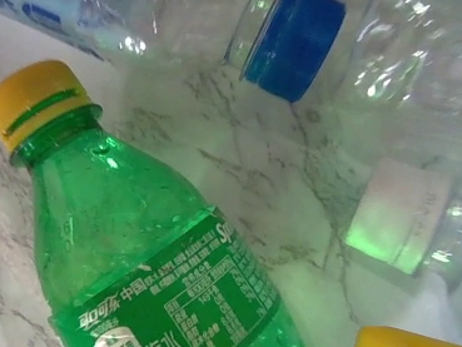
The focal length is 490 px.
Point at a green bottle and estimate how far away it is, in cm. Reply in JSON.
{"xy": [163, 318], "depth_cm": 11.6}
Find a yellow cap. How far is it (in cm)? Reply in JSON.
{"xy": [38, 103], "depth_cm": 13.9}
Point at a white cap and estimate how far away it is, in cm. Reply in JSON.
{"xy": [400, 218], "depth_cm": 13.6}
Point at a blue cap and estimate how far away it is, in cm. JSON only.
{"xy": [294, 41], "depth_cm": 13.5}
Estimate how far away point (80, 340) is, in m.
0.12
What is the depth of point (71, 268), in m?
0.12
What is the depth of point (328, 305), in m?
0.17
